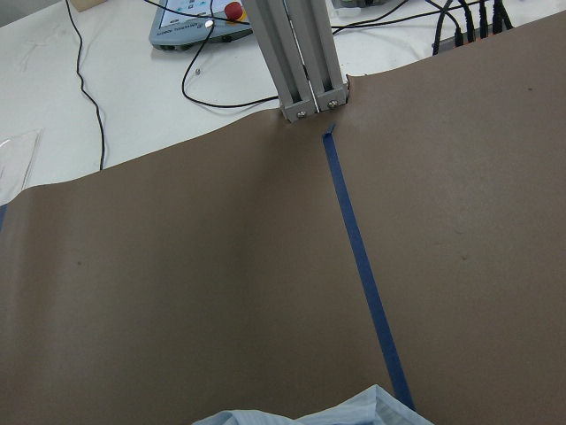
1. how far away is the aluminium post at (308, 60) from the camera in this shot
0.364 metres.
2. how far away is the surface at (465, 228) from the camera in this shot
0.323 metres.
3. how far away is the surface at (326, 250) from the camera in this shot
0.349 metres.
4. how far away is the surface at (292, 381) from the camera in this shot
0.306 metres.
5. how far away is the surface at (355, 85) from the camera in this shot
0.423 metres.
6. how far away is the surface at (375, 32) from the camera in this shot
0.610 metres.
